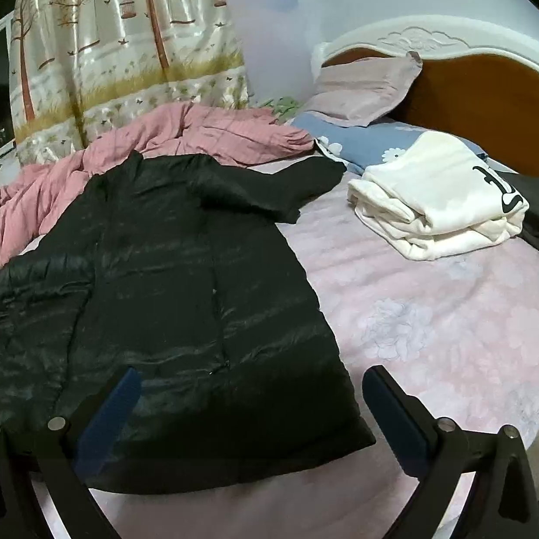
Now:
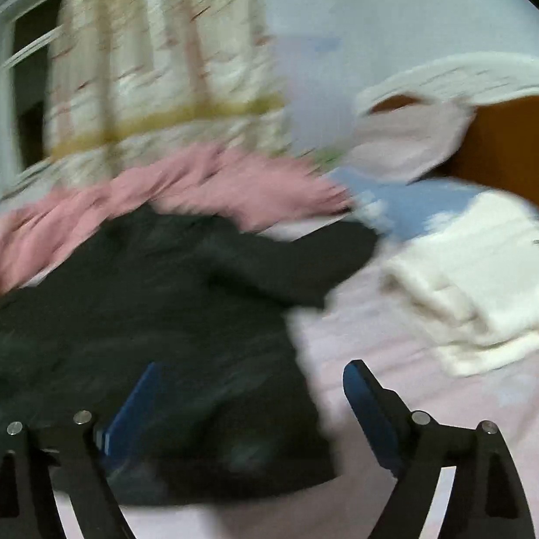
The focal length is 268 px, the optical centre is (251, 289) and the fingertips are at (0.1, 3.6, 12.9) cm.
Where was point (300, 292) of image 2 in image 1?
[282, 207]
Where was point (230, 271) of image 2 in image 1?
[221, 194]
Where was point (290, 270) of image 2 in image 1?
[272, 192]
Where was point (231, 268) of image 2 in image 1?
[222, 191]
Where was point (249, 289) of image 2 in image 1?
[238, 207]
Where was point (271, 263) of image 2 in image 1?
[254, 187]
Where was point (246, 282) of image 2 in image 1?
[236, 202]
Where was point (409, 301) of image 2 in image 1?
[368, 210]
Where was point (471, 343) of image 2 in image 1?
[419, 235]
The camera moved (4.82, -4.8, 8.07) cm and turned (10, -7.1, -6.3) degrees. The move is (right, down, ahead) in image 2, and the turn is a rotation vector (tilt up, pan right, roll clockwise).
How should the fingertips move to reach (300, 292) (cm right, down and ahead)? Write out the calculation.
Match in image 1: (282, 207)
Lens distortion: too large to triangulate
Depth ~ 32.6 cm
Right of the camera = (x - centre x) * depth / focal length = (300 - 251) * 32.6 / 268 = 6.0 cm
Down from the camera = (y - centre y) * depth / focal length = (292 - 289) * 32.6 / 268 = 0.4 cm
Offset = (right, down, depth) - fingertips = (6.0, 0.4, 32.6) - (0.1, 3.6, 12.9) = (5.9, -3.2, 19.7) cm
If I closed now, would that point be between the fingertips? no
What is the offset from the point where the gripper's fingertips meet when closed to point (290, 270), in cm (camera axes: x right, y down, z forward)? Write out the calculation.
Match in image 1: (272, 192)
Lens distortion: too large to triangulate
Depth ~ 34.4 cm
Right of the camera = (x - centre x) * depth / focal length = (290 - 251) * 34.4 / 268 = 5.0 cm
Down from the camera = (y - centre y) * depth / focal length = (270 - 289) * 34.4 / 268 = -2.4 cm
Offset = (right, down, depth) - fingertips = (5.0, -2.4, 34.4) - (0.1, 3.6, 12.9) = (4.9, -6.0, 21.5) cm
If I closed now, would that point be between the fingertips? no
